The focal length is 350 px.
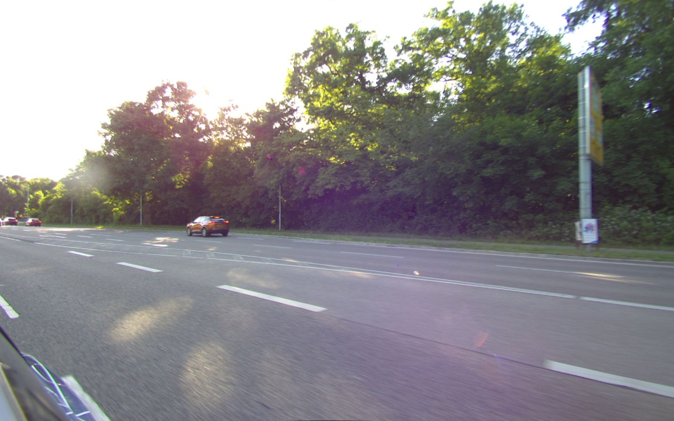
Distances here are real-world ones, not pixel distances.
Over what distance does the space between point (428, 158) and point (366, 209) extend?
5.98 m

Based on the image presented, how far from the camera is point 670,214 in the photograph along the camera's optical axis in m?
14.7

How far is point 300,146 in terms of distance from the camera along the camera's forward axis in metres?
29.4

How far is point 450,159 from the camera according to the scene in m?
20.9

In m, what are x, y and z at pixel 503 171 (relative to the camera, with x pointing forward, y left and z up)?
(18.22, -8.91, 1.92)

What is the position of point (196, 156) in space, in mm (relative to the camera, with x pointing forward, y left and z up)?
(39641, 15264, 5767)

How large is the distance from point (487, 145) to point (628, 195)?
6.63 meters

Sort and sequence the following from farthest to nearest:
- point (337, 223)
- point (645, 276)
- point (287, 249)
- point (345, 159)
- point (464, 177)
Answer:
point (337, 223), point (345, 159), point (464, 177), point (287, 249), point (645, 276)

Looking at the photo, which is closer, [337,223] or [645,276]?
[645,276]

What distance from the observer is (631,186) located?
1588 centimetres

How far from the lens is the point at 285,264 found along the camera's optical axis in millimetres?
11133

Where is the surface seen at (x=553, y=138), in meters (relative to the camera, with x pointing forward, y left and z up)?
(20.51, -12.95, 4.04)

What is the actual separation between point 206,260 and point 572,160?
707 inches

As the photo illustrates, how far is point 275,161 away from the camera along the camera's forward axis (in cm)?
3180

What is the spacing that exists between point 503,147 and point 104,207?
70.2m

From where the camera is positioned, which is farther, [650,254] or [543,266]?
[650,254]

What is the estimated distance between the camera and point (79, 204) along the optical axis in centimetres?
7263

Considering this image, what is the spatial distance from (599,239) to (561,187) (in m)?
4.37

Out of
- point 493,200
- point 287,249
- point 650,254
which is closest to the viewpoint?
point 650,254

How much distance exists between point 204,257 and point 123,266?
2.90 m

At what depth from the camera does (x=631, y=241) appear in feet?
48.7

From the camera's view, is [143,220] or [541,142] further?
[143,220]

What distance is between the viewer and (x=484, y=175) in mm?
18439
